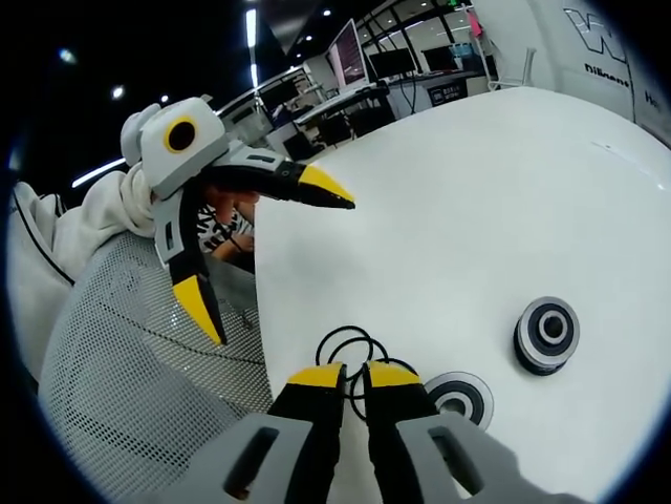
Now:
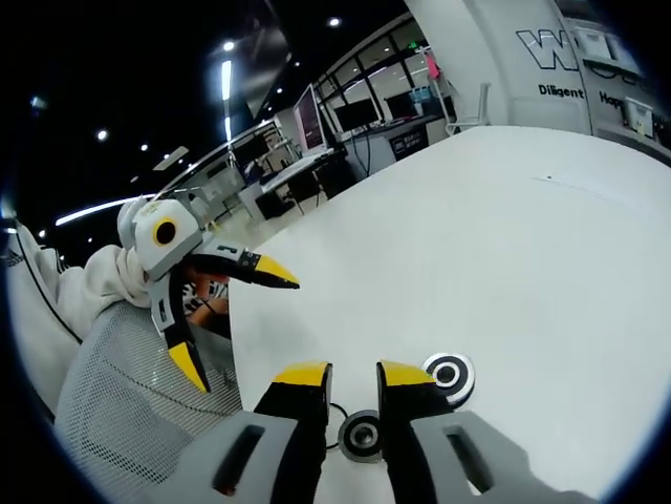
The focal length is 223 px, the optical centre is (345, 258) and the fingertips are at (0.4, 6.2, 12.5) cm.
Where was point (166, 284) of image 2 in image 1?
[176, 203]
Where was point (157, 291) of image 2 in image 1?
[165, 212]
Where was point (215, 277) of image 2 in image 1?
[241, 196]
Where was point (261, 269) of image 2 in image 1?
[306, 181]
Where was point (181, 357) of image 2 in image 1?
[189, 295]
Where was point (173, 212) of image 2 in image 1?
[193, 110]
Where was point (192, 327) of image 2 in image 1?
[208, 257]
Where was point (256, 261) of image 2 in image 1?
[300, 171]
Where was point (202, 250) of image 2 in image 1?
[228, 160]
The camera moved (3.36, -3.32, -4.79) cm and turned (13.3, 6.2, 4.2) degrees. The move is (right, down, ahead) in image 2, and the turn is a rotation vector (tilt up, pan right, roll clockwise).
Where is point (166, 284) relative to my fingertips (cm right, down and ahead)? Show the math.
Match in image 1: (176, 203)
Lens distortion: too large to triangulate
Depth: about 17.2 cm
Right of the camera: about -18.3 cm
Down from the camera: about 2.6 cm
Offset = (right, down, depth) - fingertips = (-18.3, 2.6, 17.2) - (0.4, 6.2, 12.5) = (-18.7, -3.6, 4.7) cm
Would the fingertips close on that exact spot? no
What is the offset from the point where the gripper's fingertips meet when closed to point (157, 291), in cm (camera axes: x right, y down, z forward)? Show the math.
Match in image 1: (165, 212)
Lens distortion: too large to triangulate
Depth: about 16.7 cm
Right of the camera: about -19.3 cm
Down from the camera: about 3.4 cm
Offset = (right, down, depth) - fingertips = (-19.3, 3.4, 16.7) - (0.4, 6.2, 12.5) = (-19.7, -2.8, 4.2) cm
Would the fingertips close on that exact spot? no
